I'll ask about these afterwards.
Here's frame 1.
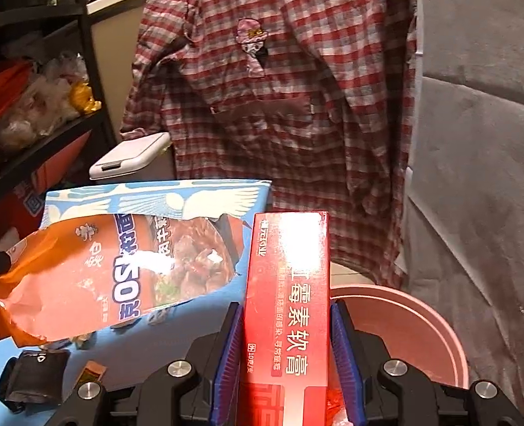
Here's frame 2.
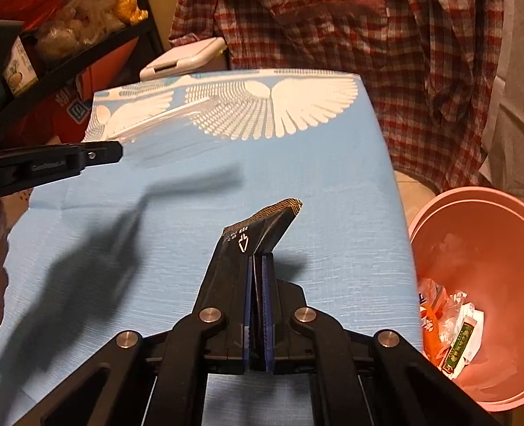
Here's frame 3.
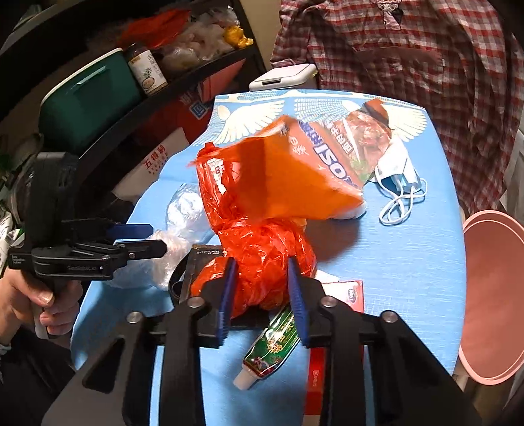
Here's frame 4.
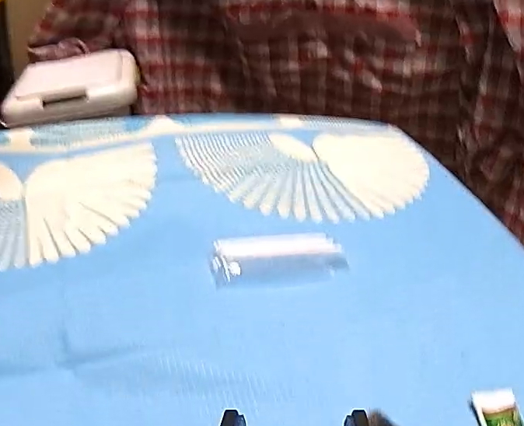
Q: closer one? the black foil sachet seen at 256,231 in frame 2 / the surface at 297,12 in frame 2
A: the black foil sachet seen at 256,231 in frame 2
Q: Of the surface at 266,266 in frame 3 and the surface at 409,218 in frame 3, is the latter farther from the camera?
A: yes
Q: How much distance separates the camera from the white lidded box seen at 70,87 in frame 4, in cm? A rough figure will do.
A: 63 centimetres
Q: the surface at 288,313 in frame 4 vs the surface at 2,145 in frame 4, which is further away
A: the surface at 2,145 in frame 4
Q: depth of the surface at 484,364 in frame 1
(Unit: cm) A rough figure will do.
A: 22 centimetres
